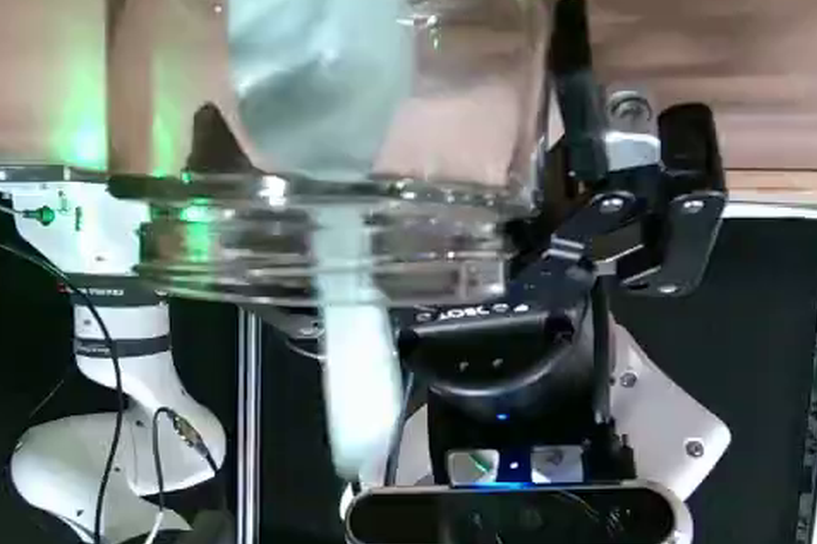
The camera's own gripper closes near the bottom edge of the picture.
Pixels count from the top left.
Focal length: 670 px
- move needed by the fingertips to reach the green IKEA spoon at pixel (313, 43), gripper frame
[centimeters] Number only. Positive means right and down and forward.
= -0.1, -10.0, -4.2
